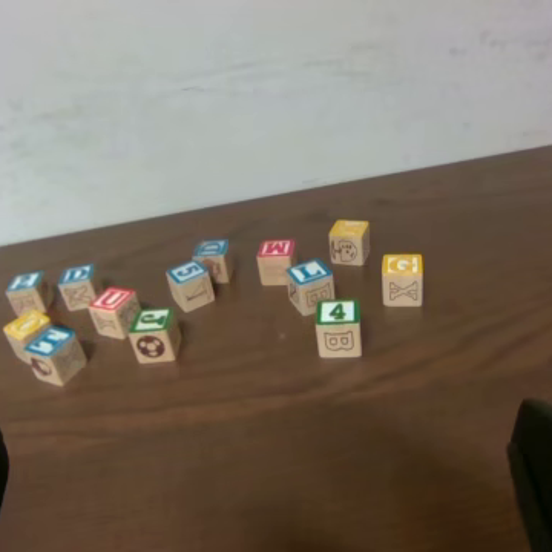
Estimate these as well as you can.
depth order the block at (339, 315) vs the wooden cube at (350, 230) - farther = wooden cube
